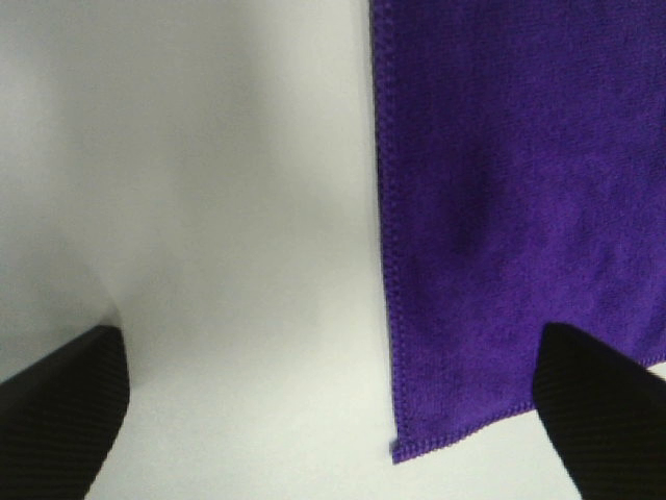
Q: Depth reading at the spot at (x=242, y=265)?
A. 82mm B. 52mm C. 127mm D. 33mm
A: C
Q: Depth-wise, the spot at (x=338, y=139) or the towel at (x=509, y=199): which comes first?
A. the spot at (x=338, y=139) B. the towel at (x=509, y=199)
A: A
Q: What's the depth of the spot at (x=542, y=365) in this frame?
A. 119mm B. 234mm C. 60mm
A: A
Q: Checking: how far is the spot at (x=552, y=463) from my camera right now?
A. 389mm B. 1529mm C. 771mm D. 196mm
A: D
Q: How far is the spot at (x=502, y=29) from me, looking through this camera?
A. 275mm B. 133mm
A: B
